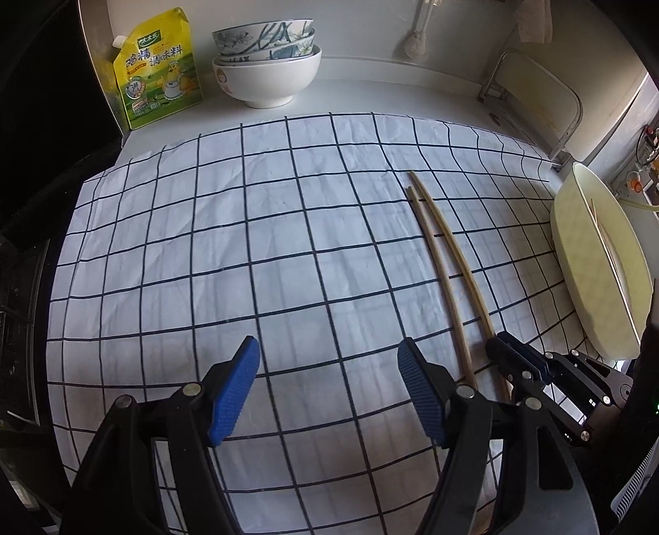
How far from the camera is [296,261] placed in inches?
7.02

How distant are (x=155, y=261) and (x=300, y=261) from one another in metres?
0.120

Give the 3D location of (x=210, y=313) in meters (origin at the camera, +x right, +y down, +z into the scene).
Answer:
(-0.081, 0.026, 0.158)

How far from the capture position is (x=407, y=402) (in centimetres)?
14.5

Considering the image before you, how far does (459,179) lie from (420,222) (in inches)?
3.68

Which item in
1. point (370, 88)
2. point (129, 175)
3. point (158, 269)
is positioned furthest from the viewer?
point (370, 88)

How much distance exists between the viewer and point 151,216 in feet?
0.607

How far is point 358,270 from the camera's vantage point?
180 mm

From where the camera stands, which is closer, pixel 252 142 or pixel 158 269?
pixel 158 269

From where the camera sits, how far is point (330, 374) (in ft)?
0.490

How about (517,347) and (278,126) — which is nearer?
(517,347)

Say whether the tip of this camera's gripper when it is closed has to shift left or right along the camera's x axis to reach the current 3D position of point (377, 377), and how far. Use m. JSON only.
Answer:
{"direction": "right", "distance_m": 0.032}

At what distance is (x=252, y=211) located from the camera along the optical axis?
0.636ft

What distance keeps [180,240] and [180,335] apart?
0.255 feet

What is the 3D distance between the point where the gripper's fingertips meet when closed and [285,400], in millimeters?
50

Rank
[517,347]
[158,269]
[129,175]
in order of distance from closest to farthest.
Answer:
[517,347], [158,269], [129,175]

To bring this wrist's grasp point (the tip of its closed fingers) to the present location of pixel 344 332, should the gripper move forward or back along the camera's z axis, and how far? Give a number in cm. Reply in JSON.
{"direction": "forward", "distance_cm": 3.1}

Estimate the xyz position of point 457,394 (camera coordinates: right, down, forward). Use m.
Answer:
(0.044, 0.041, 0.072)

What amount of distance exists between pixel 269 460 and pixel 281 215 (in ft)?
0.580

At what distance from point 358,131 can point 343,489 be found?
31.1 cm

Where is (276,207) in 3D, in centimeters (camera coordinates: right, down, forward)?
(-4.2, -5.5, 19.7)

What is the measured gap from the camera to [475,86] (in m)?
0.347

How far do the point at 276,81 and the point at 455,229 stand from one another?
24.5cm

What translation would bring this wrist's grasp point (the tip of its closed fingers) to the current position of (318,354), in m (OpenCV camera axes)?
(-0.006, 0.015, 0.023)

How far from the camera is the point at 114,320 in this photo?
0.145 metres

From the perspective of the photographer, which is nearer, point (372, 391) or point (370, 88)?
point (372, 391)

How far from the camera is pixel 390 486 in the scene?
11.8cm
